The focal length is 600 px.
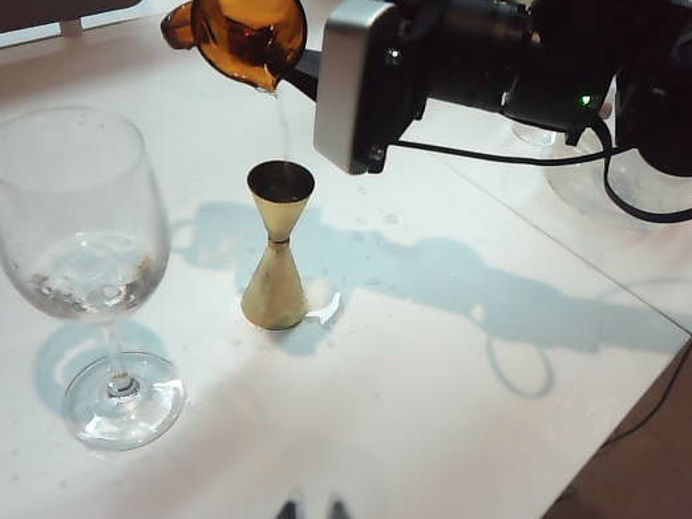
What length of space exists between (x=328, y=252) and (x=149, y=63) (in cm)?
33.3

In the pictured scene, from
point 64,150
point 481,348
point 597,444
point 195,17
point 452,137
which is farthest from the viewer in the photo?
point 452,137

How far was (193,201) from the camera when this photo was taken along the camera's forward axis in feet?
1.78

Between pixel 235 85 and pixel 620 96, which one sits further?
pixel 235 85

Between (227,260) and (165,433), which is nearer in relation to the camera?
(165,433)

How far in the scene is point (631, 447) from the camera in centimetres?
130.3

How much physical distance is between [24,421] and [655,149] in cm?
40.4

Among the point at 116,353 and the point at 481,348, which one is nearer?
the point at 116,353

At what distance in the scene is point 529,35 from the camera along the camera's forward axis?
1.010 feet

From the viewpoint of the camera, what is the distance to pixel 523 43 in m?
0.31

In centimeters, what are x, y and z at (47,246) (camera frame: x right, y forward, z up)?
(-12.9, 26.8, 0.5)

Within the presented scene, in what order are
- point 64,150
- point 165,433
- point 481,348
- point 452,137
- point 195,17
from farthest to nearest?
1. point 452,137
2. point 481,348
3. point 165,433
4. point 195,17
5. point 64,150

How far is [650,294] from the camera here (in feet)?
1.78

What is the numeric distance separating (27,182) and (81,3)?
480 mm

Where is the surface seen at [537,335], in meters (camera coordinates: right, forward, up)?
(0.158, 0.490, -0.063)

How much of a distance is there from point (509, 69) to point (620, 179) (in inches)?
13.31

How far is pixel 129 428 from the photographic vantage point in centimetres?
38.5

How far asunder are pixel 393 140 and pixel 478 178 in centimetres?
37.1

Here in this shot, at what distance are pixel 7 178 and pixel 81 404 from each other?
7.05 inches

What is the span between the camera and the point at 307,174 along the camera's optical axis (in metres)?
0.40

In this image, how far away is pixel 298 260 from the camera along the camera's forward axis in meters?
0.51

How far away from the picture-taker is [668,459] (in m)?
1.29

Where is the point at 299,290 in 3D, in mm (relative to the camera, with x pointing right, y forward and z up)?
(-35, 458, -23)
